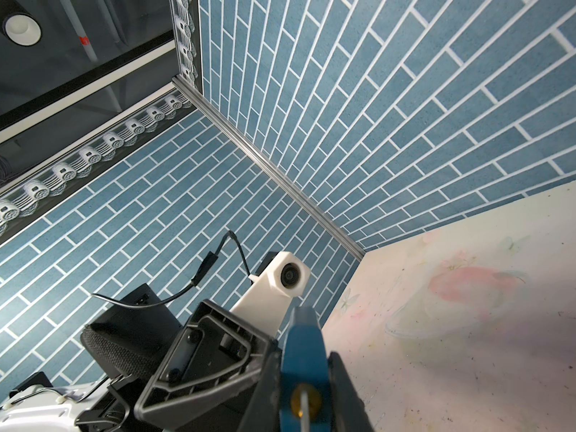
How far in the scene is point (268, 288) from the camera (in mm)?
202

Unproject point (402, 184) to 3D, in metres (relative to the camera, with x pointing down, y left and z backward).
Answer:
(-0.075, -0.300, -0.619)

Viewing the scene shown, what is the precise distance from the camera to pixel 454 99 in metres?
0.425

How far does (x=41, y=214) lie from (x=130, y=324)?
76.9 centimetres

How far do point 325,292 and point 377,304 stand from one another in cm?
28.7

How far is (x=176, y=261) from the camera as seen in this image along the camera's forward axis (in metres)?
0.772

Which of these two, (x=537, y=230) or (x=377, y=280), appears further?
(x=377, y=280)

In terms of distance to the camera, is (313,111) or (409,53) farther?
(313,111)

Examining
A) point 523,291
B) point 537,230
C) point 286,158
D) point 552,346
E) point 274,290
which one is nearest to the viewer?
point 274,290

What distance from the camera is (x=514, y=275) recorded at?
1.150 ft

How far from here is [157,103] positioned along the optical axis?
0.917 m

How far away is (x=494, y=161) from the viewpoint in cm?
44.4

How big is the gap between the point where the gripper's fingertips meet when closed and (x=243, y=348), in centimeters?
7.7

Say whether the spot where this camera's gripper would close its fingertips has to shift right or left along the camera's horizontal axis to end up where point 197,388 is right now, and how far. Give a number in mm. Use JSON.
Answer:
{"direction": "left", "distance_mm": 57}

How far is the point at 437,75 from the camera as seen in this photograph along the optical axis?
1.376ft

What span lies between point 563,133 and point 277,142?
67.9 centimetres

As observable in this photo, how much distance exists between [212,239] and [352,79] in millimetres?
601

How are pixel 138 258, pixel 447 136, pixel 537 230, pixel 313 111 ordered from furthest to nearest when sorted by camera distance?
pixel 138 258, pixel 313 111, pixel 447 136, pixel 537 230

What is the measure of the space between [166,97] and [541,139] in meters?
1.062

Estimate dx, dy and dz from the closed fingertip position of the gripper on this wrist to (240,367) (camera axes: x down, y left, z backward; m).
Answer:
(0.032, 0.033, -0.054)

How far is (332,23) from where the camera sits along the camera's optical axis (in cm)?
47.7

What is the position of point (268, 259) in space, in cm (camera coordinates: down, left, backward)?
(4.0, 1.8, -23.5)

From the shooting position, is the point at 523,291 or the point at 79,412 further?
the point at 523,291

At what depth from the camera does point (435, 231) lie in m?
0.618

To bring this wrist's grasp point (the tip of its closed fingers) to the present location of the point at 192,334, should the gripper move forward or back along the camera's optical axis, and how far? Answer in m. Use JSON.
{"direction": "forward", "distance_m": 0.060}

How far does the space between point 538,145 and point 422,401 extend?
43.0cm

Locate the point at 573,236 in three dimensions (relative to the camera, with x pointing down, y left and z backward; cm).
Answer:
(2.6, -40.0, -31.7)
